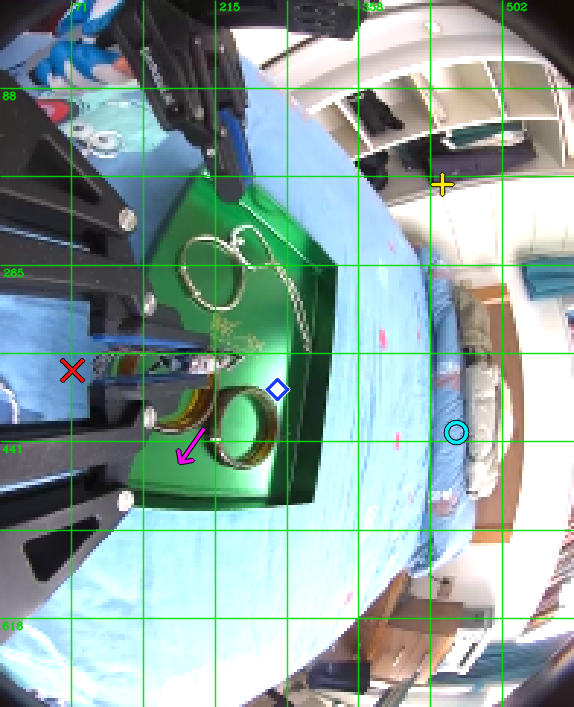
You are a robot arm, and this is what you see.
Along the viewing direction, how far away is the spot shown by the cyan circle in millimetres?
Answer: 914 millimetres.
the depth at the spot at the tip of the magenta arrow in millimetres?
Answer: 191 millimetres.
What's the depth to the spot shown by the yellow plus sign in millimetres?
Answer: 993 millimetres.
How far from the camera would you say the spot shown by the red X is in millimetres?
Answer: 140 millimetres.
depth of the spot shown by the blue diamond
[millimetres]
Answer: 280 millimetres.
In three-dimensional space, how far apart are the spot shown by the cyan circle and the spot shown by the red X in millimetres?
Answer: 1217 millimetres.
